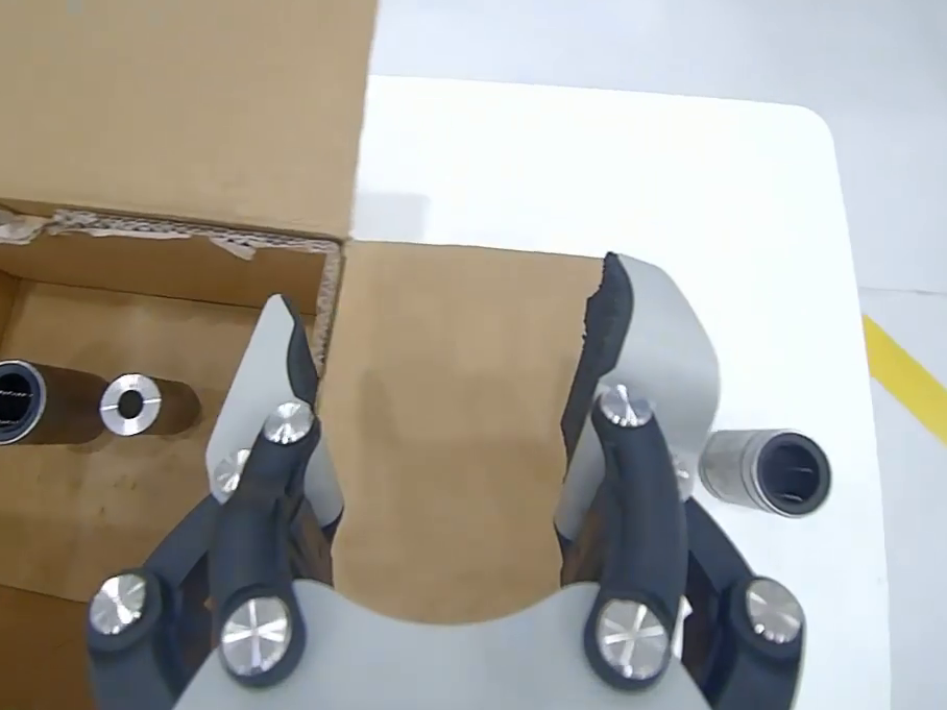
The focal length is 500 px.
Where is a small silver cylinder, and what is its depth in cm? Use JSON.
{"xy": [138, 405], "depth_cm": 31.6}
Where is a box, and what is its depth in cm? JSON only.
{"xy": [88, 164], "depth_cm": 22.5}
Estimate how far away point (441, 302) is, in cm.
21.3
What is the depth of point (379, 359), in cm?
21.0
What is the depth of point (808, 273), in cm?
39.2
